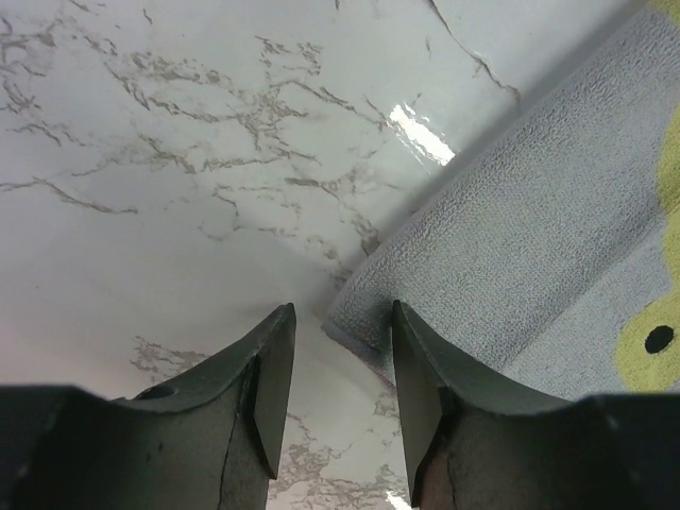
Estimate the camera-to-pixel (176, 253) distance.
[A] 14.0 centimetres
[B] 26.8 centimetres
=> [A] 14.0 centimetres
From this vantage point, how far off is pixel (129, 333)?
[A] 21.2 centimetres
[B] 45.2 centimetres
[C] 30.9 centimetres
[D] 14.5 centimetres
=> [D] 14.5 centimetres
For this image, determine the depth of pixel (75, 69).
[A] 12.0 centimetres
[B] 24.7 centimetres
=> [A] 12.0 centimetres
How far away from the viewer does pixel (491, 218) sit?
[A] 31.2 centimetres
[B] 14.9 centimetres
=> [B] 14.9 centimetres
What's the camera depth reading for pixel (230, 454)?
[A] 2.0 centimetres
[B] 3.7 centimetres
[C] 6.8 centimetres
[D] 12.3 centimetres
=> [C] 6.8 centimetres
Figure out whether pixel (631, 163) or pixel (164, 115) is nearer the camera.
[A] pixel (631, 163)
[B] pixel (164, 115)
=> [B] pixel (164, 115)
